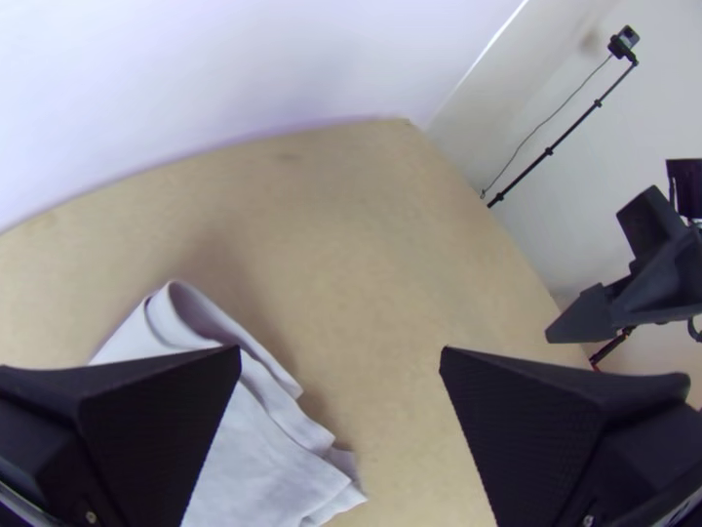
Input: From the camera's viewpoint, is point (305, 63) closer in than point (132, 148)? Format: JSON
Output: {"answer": false}
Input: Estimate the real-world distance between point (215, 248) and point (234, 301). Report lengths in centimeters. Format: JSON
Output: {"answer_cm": 5.9}
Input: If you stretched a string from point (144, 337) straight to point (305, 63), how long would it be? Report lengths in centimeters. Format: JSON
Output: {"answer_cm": 37.6}
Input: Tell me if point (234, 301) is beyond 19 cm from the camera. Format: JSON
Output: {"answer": true}
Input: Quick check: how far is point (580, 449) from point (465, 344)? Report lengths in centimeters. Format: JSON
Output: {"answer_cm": 37.9}
